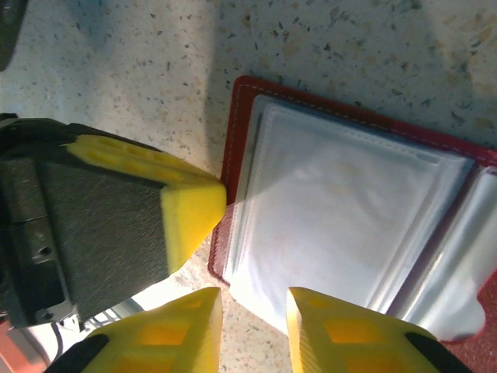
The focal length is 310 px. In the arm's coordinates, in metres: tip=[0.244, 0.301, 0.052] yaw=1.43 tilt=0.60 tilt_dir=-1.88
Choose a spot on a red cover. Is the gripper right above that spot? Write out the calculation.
Red cover: pixel (477, 351)
Spot straight below the gripper: (299, 255)
Gap right in the picture: about 0.060 m
Gap up in the picture: about -0.018 m
Picture right, in the arm's axes = (cos(yaw), sin(yaw)) = (cos(1.43), sin(1.43)) = (0.140, 0.990)
Picture up, in the arm's axes = (-sin(yaw), cos(yaw)) = (-0.990, 0.140)
Move = gap right * picture right + gap up * picture up = 0.060 * (0.140, 0.990) + (-0.018) * (-0.990, 0.140) = (0.026, 0.057) m
Target = tip + move = (0.244, 0.301) + (0.026, 0.057) = (0.270, 0.358) m
Length of the move = sqrt(0.026^2 + 0.057^2) = 0.063 m
Lined up (within 0.02 m)? 0.063 >= 0.02, so no
